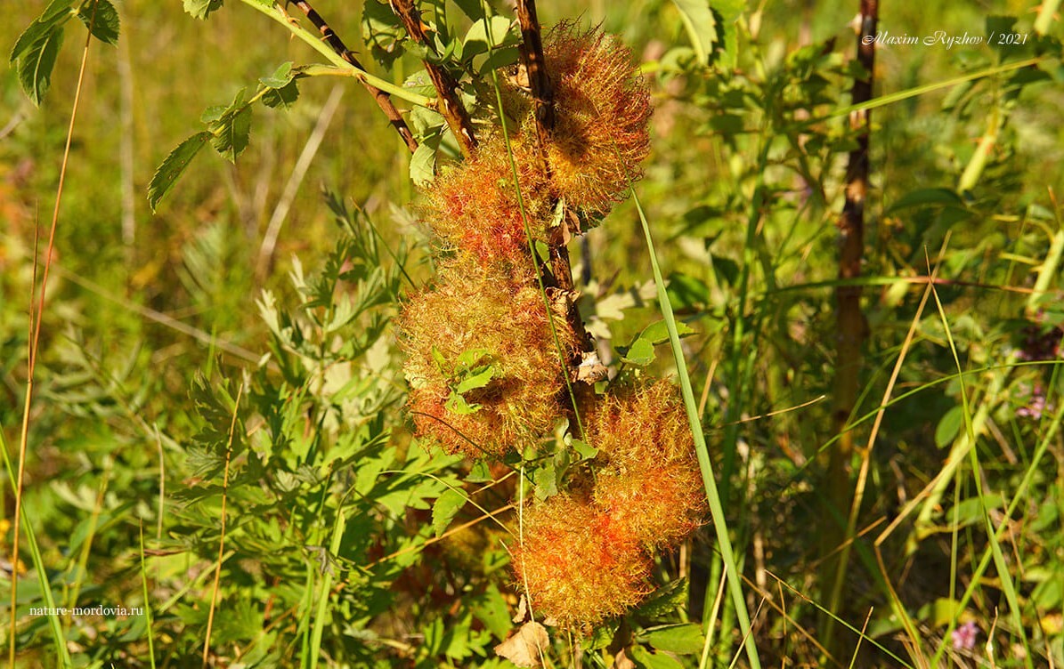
### Is the breadth of the orange fuzzy gall @ <483, 339> smaller than 3 cm?
No.

### How much does the small green leaflet @ <174, 167> measure along its longest side? Tell me briefly.
Looks like 2.2 cm.

### To pick up the blade of grass @ <982, 494>, how wide is it across? Tell me briefly.
My estimate is 0.3 cm.

### What depth would a depth sensor at the camera report for the green serrated leaf @ <39, 66>? Tell me briefly.
32.5 cm, roughly.

### Find the distance between the thin dry twig @ <223, 529> and the camera. Tell me briefly.
Roughly 38.6 cm.

